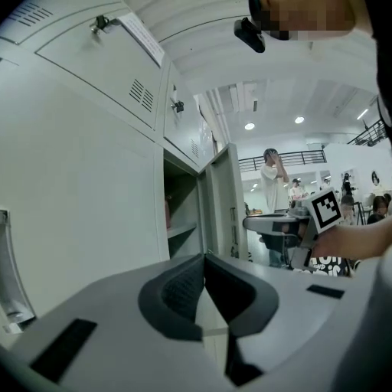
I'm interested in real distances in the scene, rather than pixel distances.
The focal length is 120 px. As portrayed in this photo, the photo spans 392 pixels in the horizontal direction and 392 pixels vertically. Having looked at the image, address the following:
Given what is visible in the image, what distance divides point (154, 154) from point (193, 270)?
223mm

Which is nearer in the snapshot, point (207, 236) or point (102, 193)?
point (102, 193)

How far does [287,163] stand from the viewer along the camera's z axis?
15.268ft

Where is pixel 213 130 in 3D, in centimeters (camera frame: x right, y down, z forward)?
(80.8, -303.1, 488.2)

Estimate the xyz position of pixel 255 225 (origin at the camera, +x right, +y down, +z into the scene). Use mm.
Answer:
(122, 62, 214)

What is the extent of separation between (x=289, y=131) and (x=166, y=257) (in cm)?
724.8

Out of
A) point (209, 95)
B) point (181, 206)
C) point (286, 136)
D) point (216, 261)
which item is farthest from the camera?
point (286, 136)

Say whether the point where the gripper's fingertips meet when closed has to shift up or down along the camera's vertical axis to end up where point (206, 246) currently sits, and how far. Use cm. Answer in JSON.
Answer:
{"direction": "down", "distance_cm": 15.8}

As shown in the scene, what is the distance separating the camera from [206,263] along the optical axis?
0.316 ft

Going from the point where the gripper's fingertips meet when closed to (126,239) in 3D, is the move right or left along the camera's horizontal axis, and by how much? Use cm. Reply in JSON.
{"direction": "left", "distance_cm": 11.2}

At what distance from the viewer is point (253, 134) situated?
5.152 meters

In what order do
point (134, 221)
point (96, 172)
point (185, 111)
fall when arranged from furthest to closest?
point (185, 111) → point (134, 221) → point (96, 172)

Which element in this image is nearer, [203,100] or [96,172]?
[96,172]

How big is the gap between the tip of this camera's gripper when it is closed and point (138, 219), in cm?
12.3

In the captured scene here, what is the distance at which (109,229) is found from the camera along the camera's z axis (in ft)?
0.413

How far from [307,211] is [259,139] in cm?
658.3

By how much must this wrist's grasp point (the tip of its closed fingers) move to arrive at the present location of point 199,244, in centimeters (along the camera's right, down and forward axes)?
(0.1, 16.7, 39.2)

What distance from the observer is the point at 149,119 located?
0.219m

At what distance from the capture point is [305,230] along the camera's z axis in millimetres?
156

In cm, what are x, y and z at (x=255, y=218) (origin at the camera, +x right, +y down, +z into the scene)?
(12.3, 4.7, 21.8)

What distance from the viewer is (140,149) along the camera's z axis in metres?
0.193

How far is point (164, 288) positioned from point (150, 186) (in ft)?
0.594

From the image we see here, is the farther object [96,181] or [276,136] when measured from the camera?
[276,136]

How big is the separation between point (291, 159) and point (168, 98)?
6.580 meters

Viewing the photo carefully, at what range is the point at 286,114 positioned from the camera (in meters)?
3.580

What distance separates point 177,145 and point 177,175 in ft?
0.581

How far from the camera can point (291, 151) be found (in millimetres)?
4495
